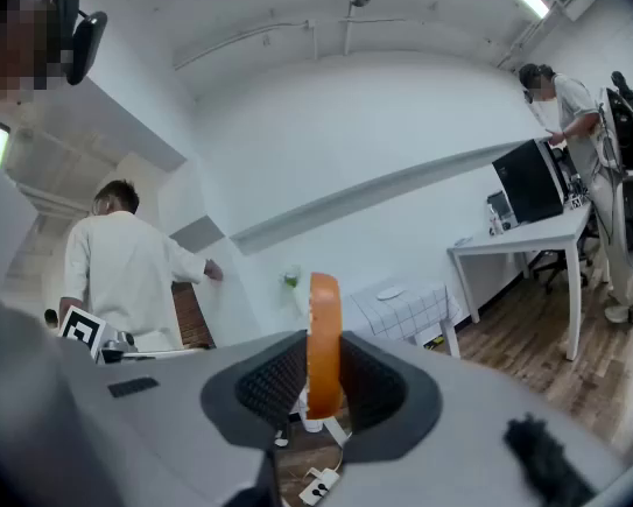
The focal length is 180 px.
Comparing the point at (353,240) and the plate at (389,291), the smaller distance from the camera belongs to the plate at (389,291).
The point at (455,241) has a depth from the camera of 1250 mm.
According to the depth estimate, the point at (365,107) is 1194 mm from the camera.
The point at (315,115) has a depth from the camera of 1201 mm.
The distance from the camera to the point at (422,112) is 1176 mm.
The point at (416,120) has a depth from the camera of 1173 mm.
